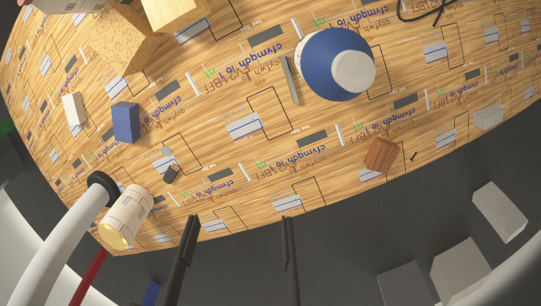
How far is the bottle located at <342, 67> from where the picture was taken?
Approximately 13.5 centimeters
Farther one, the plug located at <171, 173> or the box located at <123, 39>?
The plug
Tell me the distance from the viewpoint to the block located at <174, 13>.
Approximately 18.7 centimeters
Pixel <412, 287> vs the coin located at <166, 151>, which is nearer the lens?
The coin located at <166, 151>
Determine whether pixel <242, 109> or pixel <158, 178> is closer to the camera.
Pixel <242, 109>
